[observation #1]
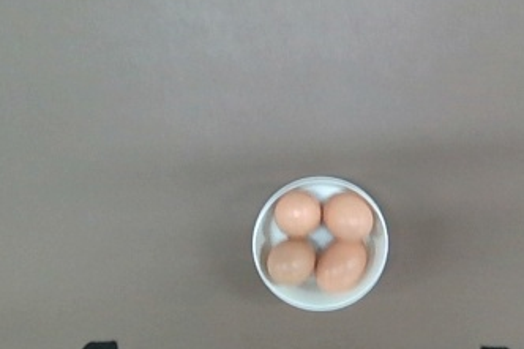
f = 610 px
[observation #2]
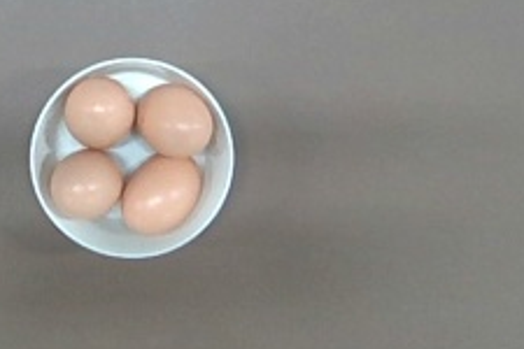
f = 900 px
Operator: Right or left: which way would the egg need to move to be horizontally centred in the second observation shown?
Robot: right
